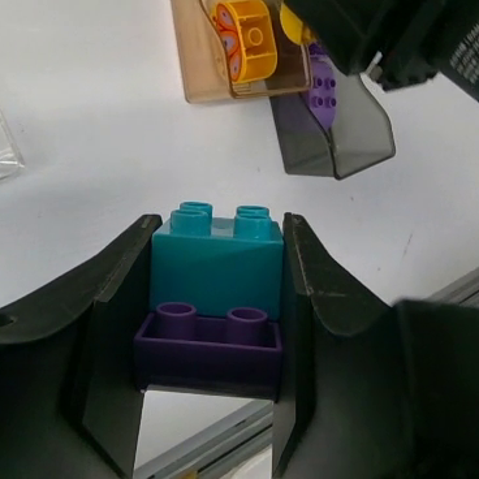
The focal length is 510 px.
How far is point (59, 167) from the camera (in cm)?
34.2
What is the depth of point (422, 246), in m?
0.58
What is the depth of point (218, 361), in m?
0.11
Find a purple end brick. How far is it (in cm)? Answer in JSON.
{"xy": [232, 355], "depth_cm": 10.6}
